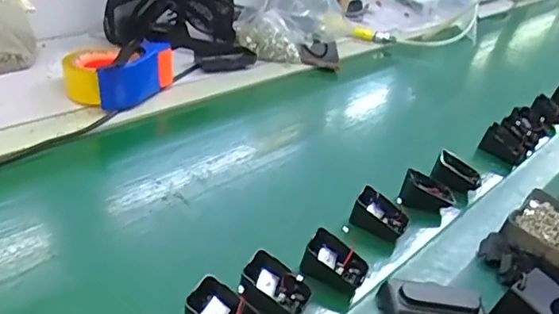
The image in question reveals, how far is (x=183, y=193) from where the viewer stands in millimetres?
644

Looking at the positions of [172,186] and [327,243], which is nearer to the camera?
[327,243]

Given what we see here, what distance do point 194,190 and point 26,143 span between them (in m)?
0.214

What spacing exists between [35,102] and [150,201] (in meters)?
0.265

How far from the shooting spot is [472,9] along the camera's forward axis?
4.270 feet

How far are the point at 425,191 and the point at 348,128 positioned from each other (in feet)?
2.768

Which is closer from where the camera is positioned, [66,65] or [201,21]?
[66,65]

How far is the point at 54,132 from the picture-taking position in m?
0.675

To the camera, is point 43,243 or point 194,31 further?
point 194,31

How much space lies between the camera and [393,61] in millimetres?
1262

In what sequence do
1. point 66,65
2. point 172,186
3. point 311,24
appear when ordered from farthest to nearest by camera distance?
point 311,24, point 66,65, point 172,186

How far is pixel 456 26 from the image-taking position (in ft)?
4.418

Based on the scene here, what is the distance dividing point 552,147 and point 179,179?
0.662 m

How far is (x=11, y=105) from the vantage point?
2.408 ft

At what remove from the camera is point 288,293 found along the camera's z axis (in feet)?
1.717

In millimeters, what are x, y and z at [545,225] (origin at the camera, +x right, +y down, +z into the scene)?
(341, 88, 686)

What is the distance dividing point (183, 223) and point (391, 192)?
1201mm

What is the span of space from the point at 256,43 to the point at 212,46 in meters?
0.085

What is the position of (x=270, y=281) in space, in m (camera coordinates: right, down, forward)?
(-0.009, 0.121, 0.519)

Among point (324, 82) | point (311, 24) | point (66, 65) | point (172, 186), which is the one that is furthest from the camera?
point (324, 82)

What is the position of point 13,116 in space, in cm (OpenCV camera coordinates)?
(-35.5, -5.4, 71.4)

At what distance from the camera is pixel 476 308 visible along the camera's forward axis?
0.537 metres

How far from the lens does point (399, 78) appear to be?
132.5cm
